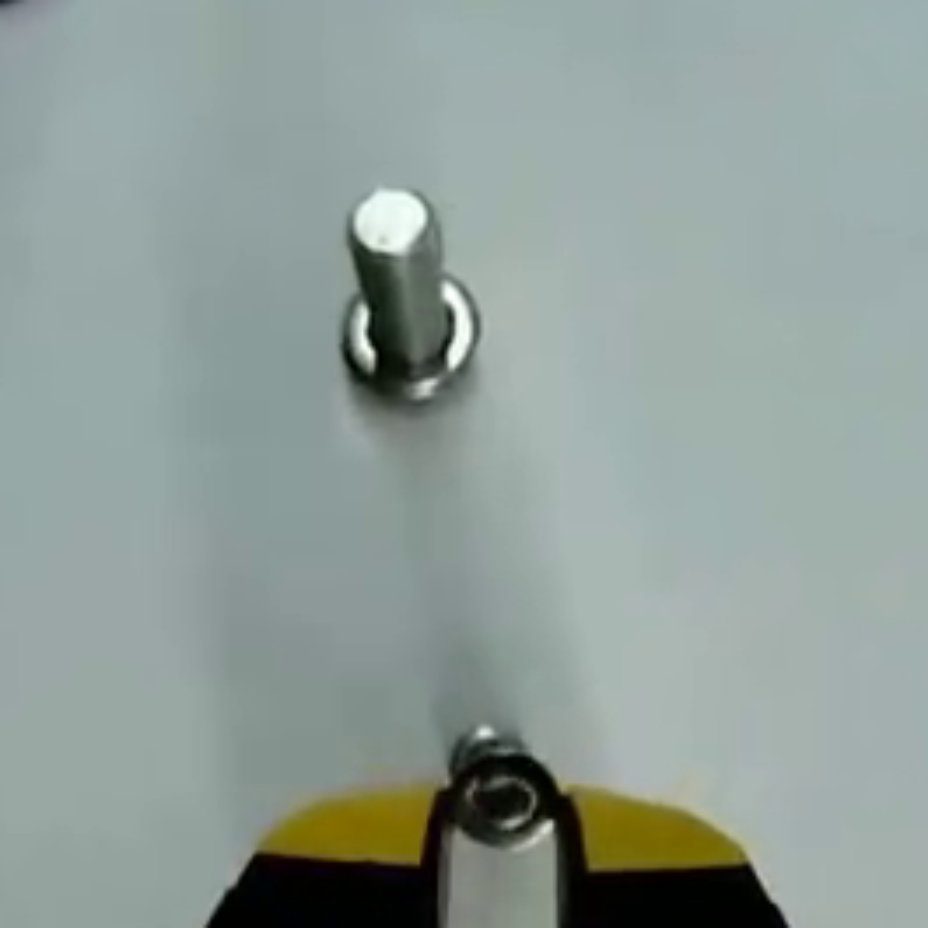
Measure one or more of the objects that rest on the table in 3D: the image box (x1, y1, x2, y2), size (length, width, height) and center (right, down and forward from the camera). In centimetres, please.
- silver metal bolt: [343, 189, 480, 403]; [3.5, 2.9, 6.7]; [-1.4, -3.7, 17.2] cm

